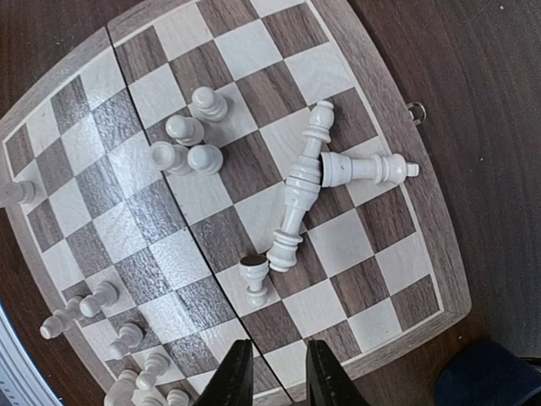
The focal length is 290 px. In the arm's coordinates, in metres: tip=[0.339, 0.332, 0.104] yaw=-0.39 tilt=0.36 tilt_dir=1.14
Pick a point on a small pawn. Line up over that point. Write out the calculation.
Small pawn: at (211, 105)
Going straight down, the gripper lands at: (277, 290)
Offset right in the image ≈ -0.029 m
Offset up in the image ≈ 0.096 m
Image right, in the arm's axes = (cos(yaw), sin(yaw)) = (cos(-0.39), sin(-0.39)) = (0.925, -0.380)
Image up, in the arm's axes = (-sin(yaw), cos(yaw)) = (0.380, 0.925)
Move = offset right × image right + offset up × image up = -0.029 × (0.925, -0.380) + 0.096 × (0.380, 0.925) = (0.010, 0.100) m
Target = tip + move = (0.339, 0.332) + (0.010, 0.100) = (0.349, 0.432) m
Length of the move = √(0.010² + 0.100²) = 0.100 m
Lined up to begin with (within 0.02 m)? 0.100 ≥ 0.02, so no
